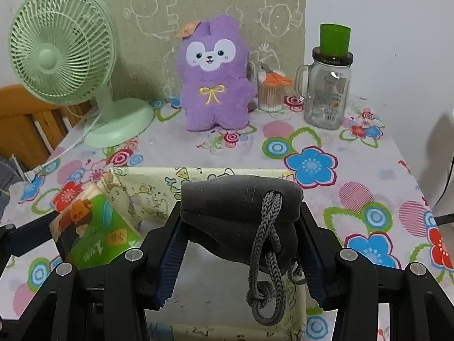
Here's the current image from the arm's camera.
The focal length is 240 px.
Trimming the image from the top edge downward, which of the dark grey soft pouch or the purple plush toy stays visible longer? the dark grey soft pouch
Which fits the blank to make this true, farther from or closer to: 'the dark grey soft pouch is ___ the camera than the purple plush toy'? closer to
